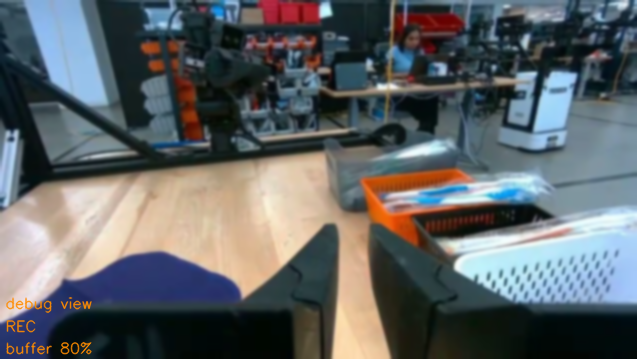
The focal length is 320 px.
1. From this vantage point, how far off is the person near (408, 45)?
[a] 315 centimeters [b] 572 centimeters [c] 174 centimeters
a
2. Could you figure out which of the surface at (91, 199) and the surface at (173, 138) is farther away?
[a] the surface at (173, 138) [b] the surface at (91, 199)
a
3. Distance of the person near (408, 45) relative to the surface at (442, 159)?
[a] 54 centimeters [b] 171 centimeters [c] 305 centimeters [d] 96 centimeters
c
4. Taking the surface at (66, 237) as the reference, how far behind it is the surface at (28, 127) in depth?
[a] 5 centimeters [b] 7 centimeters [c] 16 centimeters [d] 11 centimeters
c
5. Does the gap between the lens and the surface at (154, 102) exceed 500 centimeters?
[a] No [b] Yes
a
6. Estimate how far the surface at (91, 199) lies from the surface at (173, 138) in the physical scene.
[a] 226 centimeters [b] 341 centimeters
a
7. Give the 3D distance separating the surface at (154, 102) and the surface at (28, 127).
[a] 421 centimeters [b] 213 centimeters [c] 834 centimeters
b
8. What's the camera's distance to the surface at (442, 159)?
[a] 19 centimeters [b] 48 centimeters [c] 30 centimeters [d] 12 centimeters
b
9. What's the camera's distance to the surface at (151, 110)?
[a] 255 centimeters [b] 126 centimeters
a
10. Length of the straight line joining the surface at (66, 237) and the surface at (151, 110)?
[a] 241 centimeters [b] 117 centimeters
a
